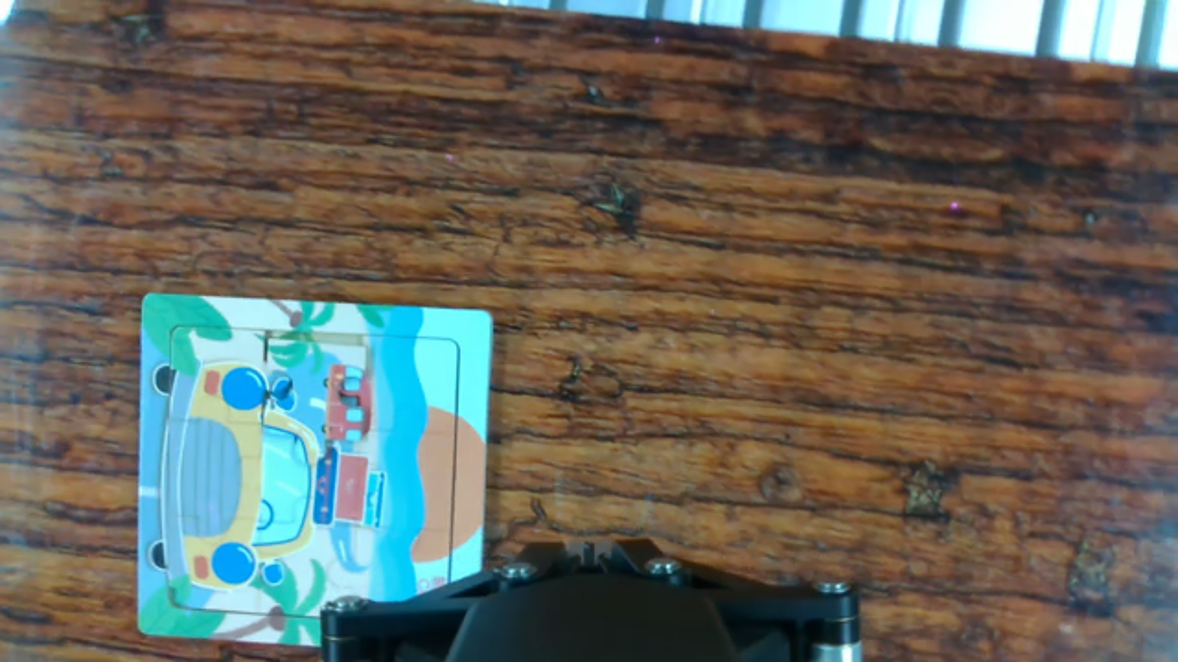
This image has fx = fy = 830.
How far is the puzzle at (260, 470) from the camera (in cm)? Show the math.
Real span ≈ 15.0 cm
Opposite edges: (140, 465), (483, 480)
Span in pixels = √((483 − 140)² + (480 − 465)²) = 343 px
Distance from the camera = focal length × real span ÷ span in pixels = 830 × 15.0 ÷ 343 = 36.3 cm
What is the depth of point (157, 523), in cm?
36.2
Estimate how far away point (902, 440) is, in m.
0.35
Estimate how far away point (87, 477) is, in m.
0.36
